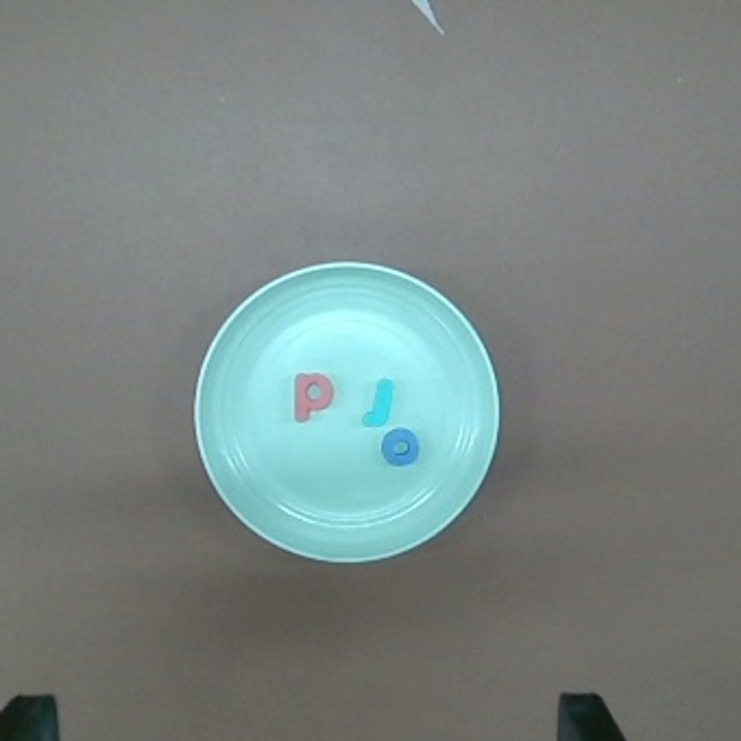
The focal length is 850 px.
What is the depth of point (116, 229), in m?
0.556
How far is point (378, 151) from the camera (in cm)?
55.6
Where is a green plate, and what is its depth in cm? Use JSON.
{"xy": [345, 415], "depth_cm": 56.7}
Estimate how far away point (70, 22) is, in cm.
53.9
